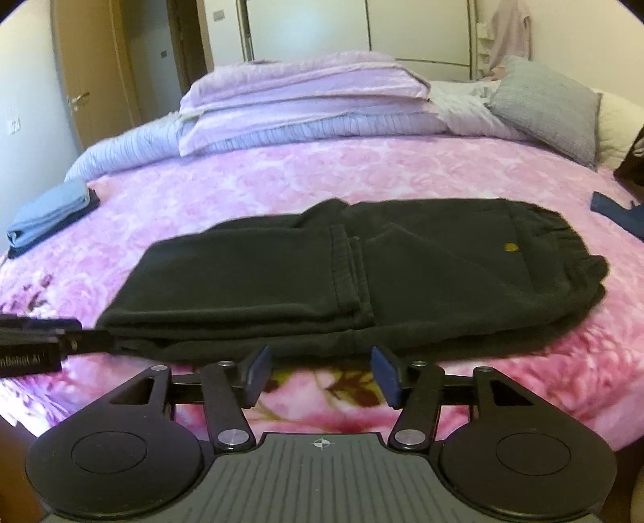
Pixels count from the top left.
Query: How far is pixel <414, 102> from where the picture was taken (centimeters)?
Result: It's 73.4 centimeters away.
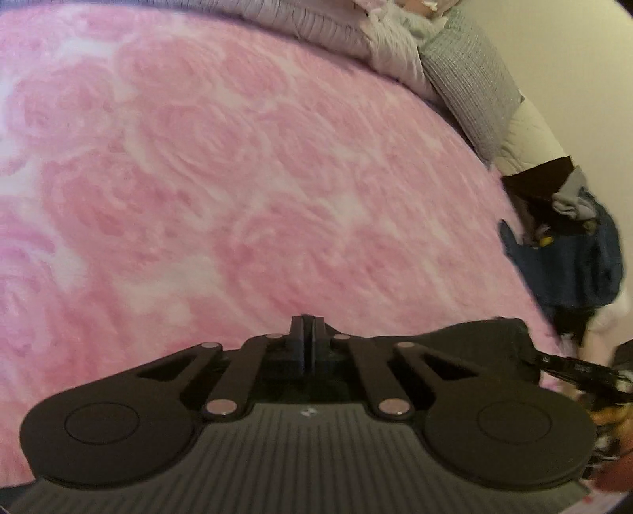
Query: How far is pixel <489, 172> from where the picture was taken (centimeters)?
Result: It's 71.0 centimeters away.
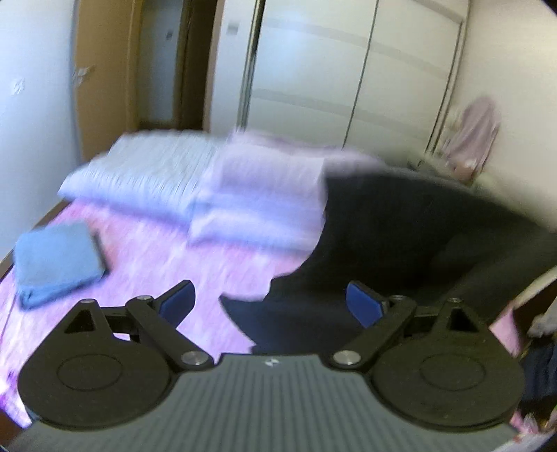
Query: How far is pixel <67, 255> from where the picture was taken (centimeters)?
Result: It's 58.4 centimeters away.
